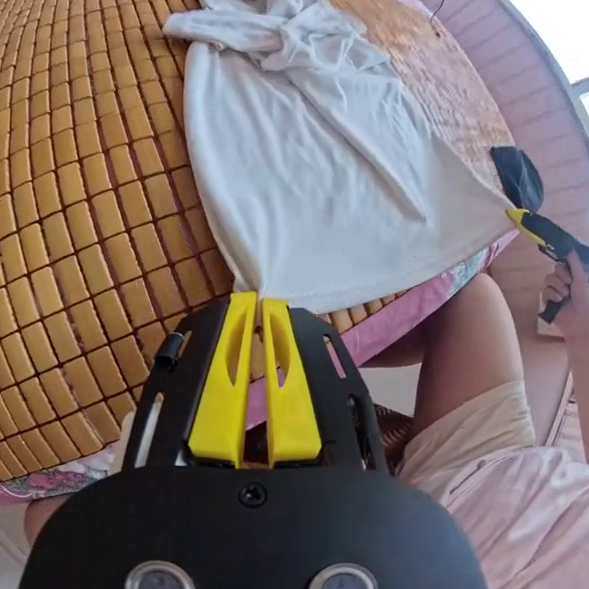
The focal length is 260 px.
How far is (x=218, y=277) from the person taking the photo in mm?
220

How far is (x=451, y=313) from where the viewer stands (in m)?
0.464

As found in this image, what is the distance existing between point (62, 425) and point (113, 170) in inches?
9.37

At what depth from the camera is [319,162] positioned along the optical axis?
0.269 metres

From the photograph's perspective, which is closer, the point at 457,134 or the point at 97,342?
the point at 97,342

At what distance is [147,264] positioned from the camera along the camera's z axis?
19.4cm

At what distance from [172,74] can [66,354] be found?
313 millimetres

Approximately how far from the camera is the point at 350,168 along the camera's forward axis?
0.288m

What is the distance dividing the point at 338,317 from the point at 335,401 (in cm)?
19.8

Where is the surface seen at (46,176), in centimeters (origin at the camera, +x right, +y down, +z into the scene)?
(-22.7, -11.2, 15.0)

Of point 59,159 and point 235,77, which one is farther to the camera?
point 235,77

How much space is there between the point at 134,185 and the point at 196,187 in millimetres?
58

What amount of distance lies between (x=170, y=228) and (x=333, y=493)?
22.1 cm

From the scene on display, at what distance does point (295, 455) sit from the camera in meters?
0.061

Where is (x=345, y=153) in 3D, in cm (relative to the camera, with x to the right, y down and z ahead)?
(6.6, -17.1, 28.5)

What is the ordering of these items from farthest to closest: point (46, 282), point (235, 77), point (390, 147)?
point (390, 147)
point (235, 77)
point (46, 282)

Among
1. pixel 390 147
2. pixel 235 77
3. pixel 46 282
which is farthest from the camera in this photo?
pixel 390 147

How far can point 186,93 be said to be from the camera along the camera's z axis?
7.89 inches

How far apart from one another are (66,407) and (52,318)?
0.079 meters

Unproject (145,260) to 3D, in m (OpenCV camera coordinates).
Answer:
(-0.127, -0.029, 0.194)

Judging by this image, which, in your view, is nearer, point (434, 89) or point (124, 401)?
point (124, 401)

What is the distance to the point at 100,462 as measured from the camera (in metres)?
0.159

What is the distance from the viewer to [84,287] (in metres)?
0.168
